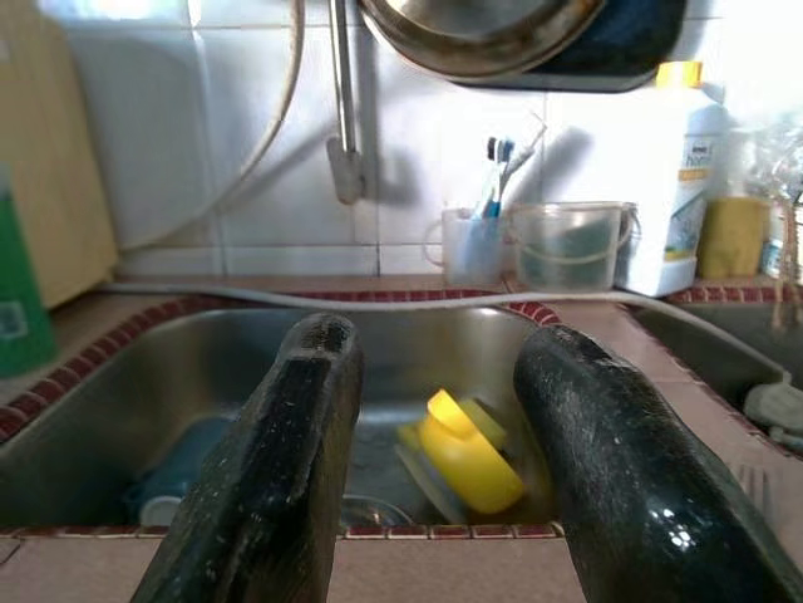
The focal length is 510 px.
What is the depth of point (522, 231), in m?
0.506
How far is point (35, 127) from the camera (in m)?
0.451
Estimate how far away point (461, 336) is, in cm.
54.5
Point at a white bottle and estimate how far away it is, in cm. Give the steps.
Pixel: (656, 264)
Edges: (655, 295), (691, 61)
Size in the image = √((691 - 655)² + (295 - 61)²) = 237 px
Actual size ≈ 22.5 cm
Distance = focal length · actual size / size in the image = 510 · 22.5 / 237 = 48.4 cm
